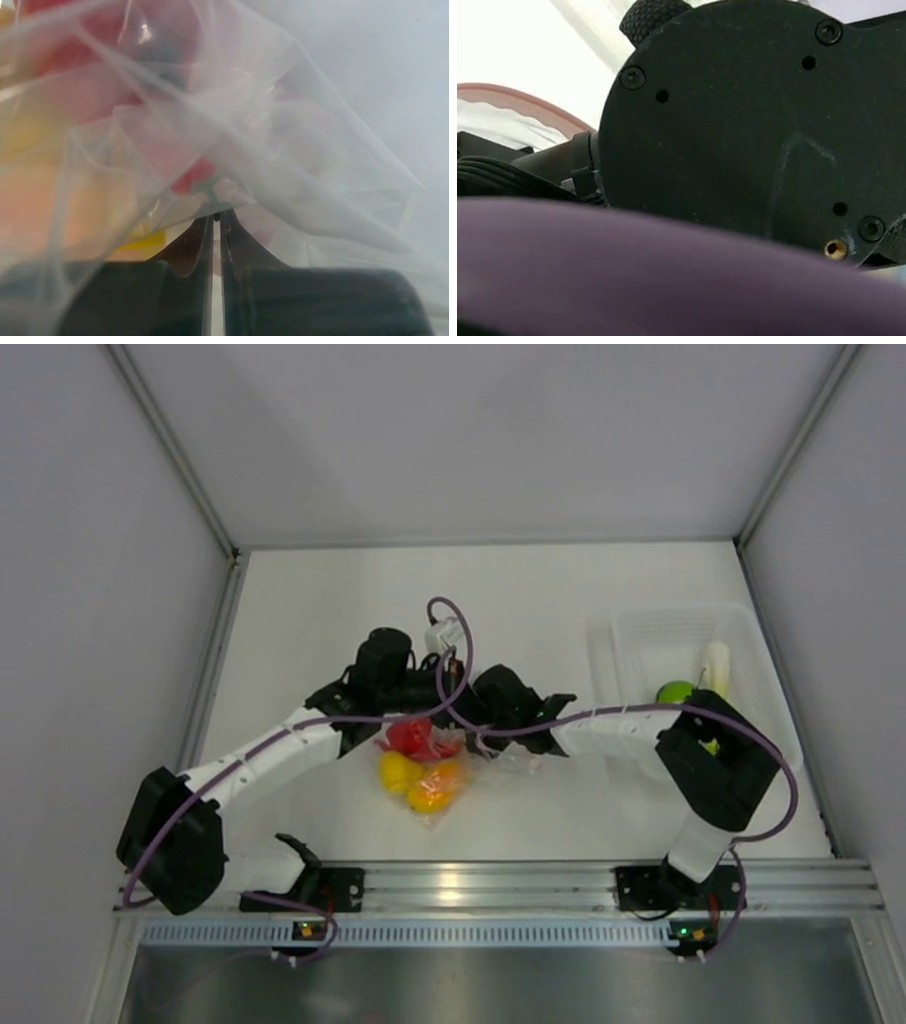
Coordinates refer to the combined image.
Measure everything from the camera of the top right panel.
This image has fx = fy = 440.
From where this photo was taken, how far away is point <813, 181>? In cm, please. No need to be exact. Somewhere near 10 cm.
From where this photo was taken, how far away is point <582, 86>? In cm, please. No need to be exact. Somewhere near 37 cm.
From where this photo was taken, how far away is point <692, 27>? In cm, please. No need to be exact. Somewhere near 10 cm.
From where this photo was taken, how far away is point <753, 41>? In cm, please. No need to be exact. Somewhere near 10 cm.
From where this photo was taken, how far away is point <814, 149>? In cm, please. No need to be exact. Somewhere near 10 cm.
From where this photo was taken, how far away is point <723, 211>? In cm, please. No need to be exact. Somewhere near 10 cm.
